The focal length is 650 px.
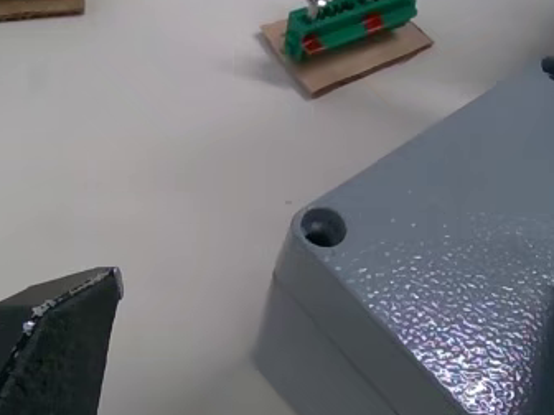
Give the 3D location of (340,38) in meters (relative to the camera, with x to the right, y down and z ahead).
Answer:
(0.020, -0.052, 0.202)

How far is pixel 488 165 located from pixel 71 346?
8.0cm

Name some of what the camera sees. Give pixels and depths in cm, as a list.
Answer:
- flat grey lid (535, 256): 10.9 cm

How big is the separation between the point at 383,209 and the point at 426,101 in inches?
4.54

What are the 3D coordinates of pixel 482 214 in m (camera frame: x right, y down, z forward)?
(0.036, 0.001, 0.113)

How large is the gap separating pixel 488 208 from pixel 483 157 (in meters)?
0.012

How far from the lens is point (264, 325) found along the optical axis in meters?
0.135

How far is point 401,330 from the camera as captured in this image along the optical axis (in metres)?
0.097

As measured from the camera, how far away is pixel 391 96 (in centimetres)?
21.2

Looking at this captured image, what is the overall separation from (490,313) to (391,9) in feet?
0.437

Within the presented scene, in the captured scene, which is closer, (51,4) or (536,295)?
(536,295)

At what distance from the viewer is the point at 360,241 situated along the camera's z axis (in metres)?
0.105

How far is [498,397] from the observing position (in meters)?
0.093

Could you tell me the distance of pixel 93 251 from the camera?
0.539 ft

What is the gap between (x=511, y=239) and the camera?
11.1 centimetres

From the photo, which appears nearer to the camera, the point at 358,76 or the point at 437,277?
the point at 437,277

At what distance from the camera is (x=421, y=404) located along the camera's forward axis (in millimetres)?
98
